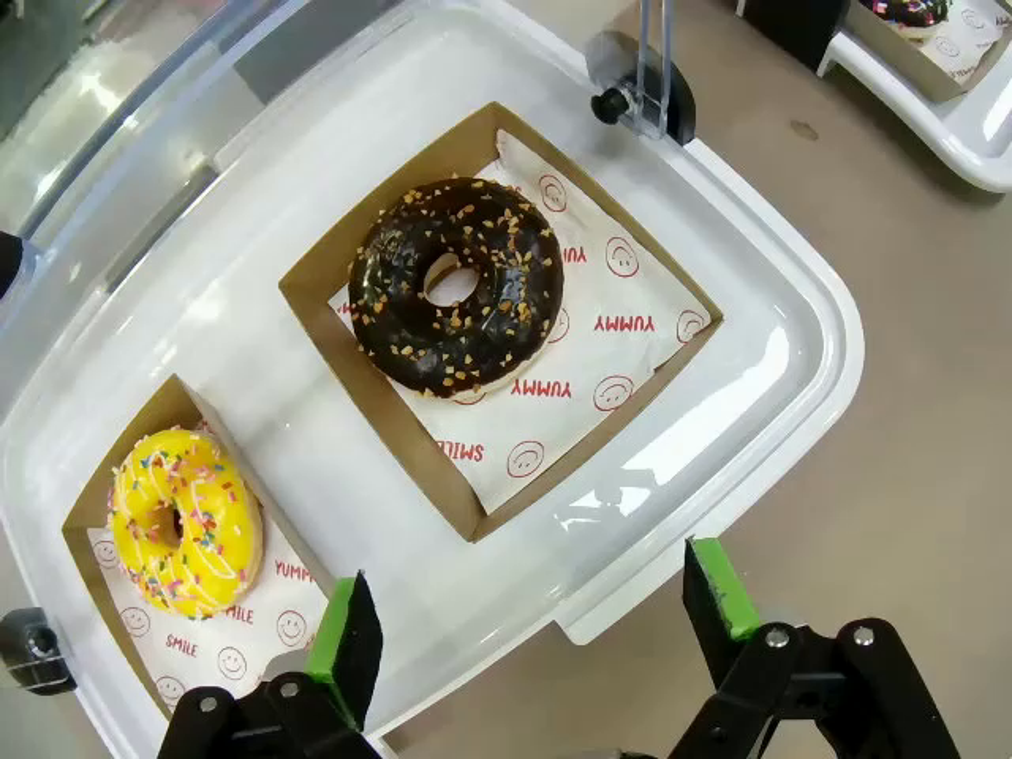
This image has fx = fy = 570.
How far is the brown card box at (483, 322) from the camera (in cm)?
23.1
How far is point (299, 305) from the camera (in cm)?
23.6
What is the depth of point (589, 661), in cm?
23.0
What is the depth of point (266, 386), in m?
0.268
